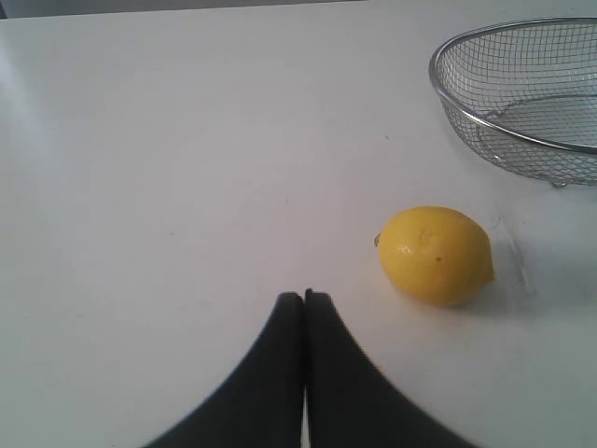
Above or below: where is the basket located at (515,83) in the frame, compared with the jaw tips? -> above
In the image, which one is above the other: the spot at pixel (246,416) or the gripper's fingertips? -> the gripper's fingertips
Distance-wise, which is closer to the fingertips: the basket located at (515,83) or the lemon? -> lemon
